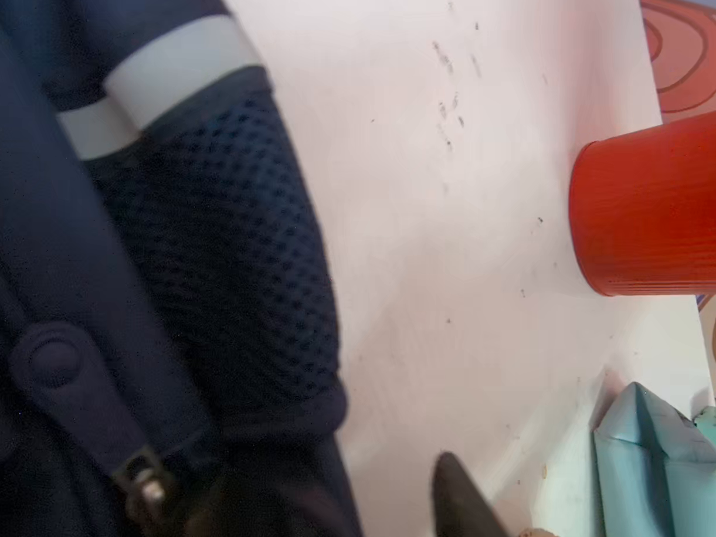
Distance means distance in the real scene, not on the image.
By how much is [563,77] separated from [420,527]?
27.5 centimetres

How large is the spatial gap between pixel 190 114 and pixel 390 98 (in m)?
0.12

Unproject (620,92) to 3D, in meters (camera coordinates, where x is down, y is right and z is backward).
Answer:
(-0.135, 0.211, -0.344)

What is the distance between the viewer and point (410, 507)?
177mm

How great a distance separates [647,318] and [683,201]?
0.15 metres

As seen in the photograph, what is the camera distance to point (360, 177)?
0.17 meters

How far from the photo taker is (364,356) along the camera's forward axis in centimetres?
16.4

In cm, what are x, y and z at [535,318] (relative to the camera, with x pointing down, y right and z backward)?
(2.7, 10.3, -24.8)

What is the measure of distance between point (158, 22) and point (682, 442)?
344 millimetres

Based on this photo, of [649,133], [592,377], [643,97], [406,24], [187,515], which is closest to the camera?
[187,515]

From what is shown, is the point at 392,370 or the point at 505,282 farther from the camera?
the point at 505,282

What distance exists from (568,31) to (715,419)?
0.37 m

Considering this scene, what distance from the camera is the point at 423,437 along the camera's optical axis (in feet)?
0.60

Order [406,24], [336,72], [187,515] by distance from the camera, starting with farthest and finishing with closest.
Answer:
[406,24] > [336,72] > [187,515]

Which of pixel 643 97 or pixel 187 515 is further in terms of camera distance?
pixel 643 97

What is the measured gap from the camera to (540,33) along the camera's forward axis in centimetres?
26.6

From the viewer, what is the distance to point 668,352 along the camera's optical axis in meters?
0.39

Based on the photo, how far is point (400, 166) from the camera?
18.1 cm

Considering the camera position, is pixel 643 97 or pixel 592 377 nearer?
pixel 592 377

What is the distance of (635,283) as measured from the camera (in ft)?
0.91

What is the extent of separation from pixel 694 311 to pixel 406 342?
0.41 meters

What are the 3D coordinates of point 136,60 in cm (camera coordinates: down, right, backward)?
(-3.6, -4.1, -6.8)

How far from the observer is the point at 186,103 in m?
0.07
